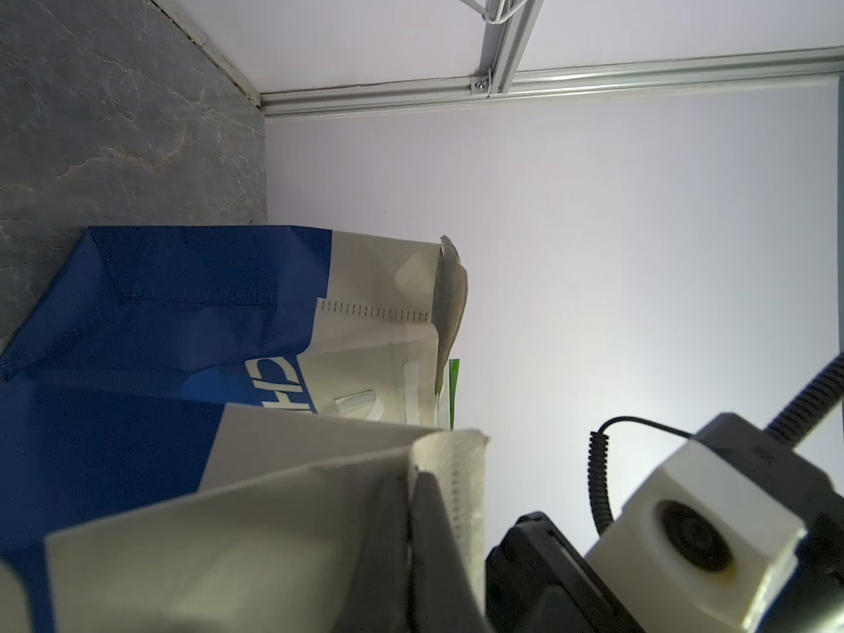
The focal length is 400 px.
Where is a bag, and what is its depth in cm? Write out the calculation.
Position in the image: (274, 316)
Opposite edges: (48, 290), (456, 333)
Apparent span = √((456 - 48)² + (333 - 290)²) = 410 px
Actual span ≈ 27.6 cm
Depth = focal length · actual span / apparent span = 400 · 27.6 / 410 = 26.9 cm
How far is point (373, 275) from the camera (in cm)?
28.0
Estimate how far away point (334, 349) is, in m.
0.24
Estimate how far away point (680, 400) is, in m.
0.67
